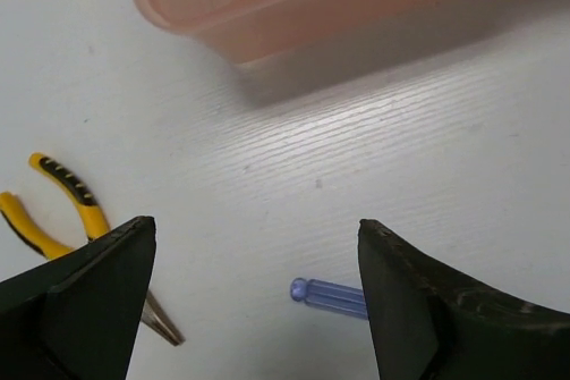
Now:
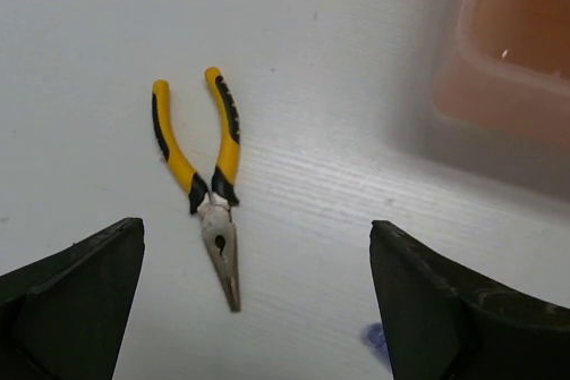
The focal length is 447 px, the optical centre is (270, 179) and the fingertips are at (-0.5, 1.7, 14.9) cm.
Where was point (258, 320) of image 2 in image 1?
[204, 337]
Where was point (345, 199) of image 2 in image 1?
[210, 191]
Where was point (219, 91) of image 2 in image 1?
[47, 171]
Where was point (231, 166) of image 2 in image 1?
[101, 227]
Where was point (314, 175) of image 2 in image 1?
[172, 188]
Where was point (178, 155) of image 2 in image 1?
[52, 245]
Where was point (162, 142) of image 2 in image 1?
[29, 243]
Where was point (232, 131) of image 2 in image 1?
[79, 198]
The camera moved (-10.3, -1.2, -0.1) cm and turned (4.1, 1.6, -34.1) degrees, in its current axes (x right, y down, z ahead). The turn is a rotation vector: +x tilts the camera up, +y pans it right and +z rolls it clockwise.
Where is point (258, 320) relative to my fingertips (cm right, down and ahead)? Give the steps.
Match in image 1: (204, 337)
Lens distortion: small
Corrected for the turn = (204, 337) rotated by (-4.1, -1.6, 34.1) degrees = (101, 303)
Shift in x = 101 - 258 = -157 px
Pixels from centre = 101 - 270 = -169 px
Depth = (focal length · move right - pixels from centre · move ahead) / shift = (447 · (-10.3) - (-169) · (-0.1)) / (-157) = (-4604.1 - 16.9) / (-157) = -4621 / (-157) = 29.4 cm
Right of the camera = (x - centre x) · depth / focal length = (258 - 270) · 29.4 / 447 = -0.8 cm
Down from the camera = (y - centre y) · depth / focal length = (320 - 179) · 29.4 / 447 = 9.3 cm
Offset = (right, down, depth) - fingertips = (-0.8, 9.3, 29.4) - (-0.5, 1.7, 14.9) = (-0.3, 7.6, 14.5) cm
If I closed now, would that point be between the fingertips? no
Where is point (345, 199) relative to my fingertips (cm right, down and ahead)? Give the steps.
Match in image 1: (210, 191)
Lens distortion: small
Corrected for the turn = (210, 191) rotated by (-4.1, -1.6, 34.1) degrees = (192, 182)
Shift in x = 192 - 345 = -153 px
Pixels from centre = 192 - 270 = -78 px
Depth = (focal length · move right - pixels from centre · move ahead) / shift = (447 · (-10.3) - (-78) · (-0.1)) / (-153) = (-4604.1 - 7.8) / (-153) = -4611.9 / (-153) = 30.1 cm
Right of the camera = (x - centre x) · depth / focal length = (345 - 270) · 30.1 / 447 = 5.1 cm
Down from the camera = (y - centre y) · depth / focal length = (199 - 179) · 30.1 / 447 = 1.3 cm
Offset = (right, down, depth) - fingertips = (5.1, 1.3, 30.1) - (-0.5, 1.7, 14.9) = (5.6, -0.4, 15.2) cm
If I closed now, would that point be between the fingertips? no
